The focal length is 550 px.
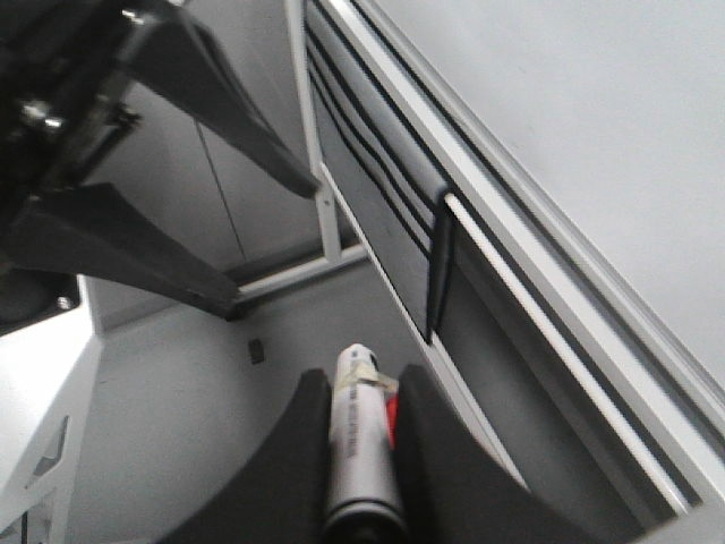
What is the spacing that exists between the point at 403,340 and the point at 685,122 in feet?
3.359

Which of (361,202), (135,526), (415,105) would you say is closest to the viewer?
(415,105)

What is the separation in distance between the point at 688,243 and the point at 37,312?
0.415 m

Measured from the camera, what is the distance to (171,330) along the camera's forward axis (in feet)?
4.185

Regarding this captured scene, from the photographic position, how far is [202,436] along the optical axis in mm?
1119

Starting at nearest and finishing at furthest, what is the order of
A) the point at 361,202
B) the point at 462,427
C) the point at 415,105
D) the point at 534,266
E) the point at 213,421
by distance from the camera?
the point at 462,427 < the point at 534,266 < the point at 415,105 < the point at 361,202 < the point at 213,421

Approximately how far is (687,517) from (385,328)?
3.081 feet

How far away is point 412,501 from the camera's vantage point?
8.3 cm

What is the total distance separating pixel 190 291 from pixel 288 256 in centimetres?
106.6

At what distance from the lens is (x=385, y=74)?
1.729 feet

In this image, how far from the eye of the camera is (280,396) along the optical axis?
1.164 m

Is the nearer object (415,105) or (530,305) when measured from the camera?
(530,305)

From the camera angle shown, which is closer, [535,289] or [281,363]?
[535,289]

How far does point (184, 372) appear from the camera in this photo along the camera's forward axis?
1208 mm

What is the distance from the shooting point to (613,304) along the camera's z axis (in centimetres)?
31.3

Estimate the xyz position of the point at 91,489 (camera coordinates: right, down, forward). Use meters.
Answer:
(-0.525, 0.435, 1.066)

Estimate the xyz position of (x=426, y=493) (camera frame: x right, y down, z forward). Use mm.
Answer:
(8, 31, 74)

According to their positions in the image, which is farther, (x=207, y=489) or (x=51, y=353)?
(x=207, y=489)

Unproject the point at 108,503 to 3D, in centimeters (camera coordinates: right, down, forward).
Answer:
(-48.4, 45.5, 104.7)

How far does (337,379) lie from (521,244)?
10.88 inches

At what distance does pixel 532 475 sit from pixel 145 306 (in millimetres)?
950

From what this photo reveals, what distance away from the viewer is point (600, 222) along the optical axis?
12.03 inches

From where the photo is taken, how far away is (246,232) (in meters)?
1.141
